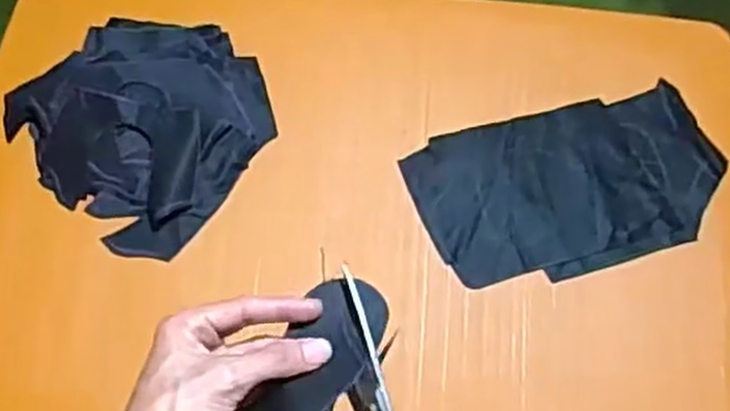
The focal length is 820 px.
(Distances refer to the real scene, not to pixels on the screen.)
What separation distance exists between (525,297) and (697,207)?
187 mm

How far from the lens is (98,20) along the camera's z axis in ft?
2.749

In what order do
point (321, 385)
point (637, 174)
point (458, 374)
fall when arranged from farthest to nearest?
point (637, 174) → point (458, 374) → point (321, 385)

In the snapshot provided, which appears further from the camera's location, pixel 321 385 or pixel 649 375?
pixel 649 375

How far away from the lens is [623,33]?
2.683ft

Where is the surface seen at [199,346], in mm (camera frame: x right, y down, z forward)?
(-99, 84, 483)

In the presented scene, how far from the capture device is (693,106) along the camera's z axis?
0.812 meters

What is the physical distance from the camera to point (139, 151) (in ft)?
2.507

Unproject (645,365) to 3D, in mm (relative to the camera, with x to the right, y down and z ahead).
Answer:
(247, 142, 740)

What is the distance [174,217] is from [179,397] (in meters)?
0.335

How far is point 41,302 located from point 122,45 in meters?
0.265

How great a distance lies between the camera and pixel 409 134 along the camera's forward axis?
0.799 meters

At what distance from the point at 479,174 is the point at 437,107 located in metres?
0.081

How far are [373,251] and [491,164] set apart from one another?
5.60 inches

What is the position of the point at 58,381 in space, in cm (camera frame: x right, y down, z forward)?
(-27.7, 15.9, 72.4)

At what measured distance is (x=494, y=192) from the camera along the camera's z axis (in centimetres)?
77.8

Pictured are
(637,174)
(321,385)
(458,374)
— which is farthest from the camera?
(637,174)

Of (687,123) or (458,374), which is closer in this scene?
(458,374)

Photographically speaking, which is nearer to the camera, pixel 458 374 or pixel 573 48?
pixel 458 374

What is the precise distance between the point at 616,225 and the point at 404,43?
27.2 cm

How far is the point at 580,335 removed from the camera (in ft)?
2.435

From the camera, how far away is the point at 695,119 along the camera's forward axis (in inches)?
31.87

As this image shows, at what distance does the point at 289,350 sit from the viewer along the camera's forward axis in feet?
1.590
